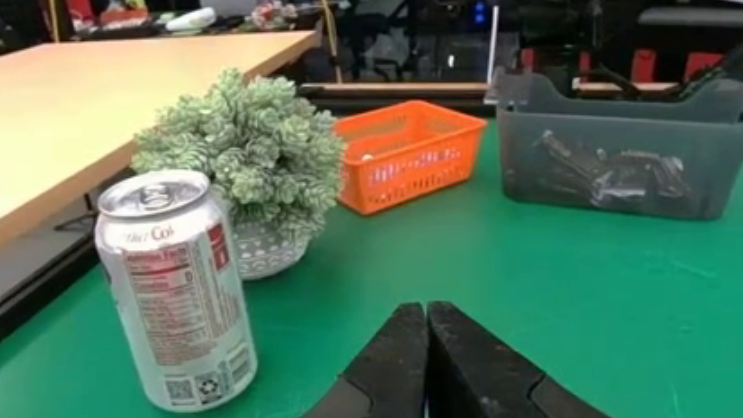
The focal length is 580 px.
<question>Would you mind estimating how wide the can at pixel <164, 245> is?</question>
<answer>6.2cm</answer>
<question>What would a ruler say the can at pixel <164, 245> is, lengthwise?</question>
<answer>12.8cm</answer>
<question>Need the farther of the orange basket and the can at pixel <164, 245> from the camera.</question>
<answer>the orange basket</answer>
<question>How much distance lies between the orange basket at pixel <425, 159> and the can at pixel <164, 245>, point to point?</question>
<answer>30.5cm</answer>
